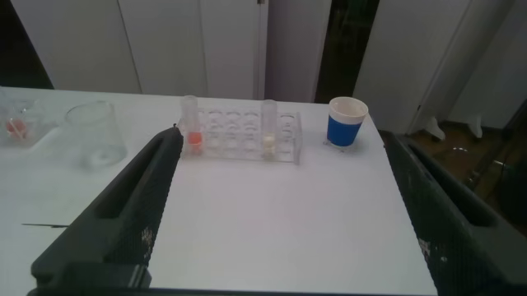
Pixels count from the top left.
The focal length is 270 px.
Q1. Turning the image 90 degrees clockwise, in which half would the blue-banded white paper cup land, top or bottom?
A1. bottom

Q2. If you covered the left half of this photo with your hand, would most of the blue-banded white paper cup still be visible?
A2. yes

